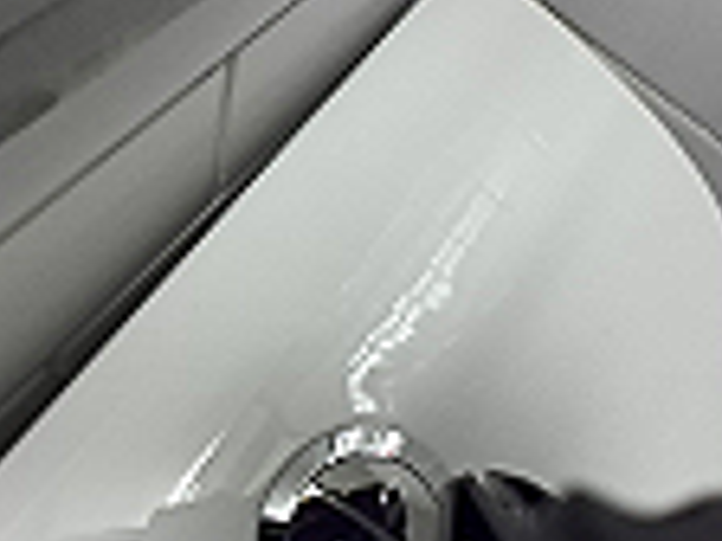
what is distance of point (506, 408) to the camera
0.177 m
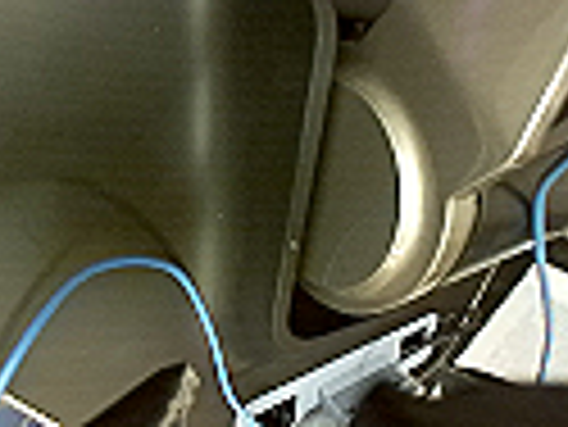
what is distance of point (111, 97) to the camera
0.153 m
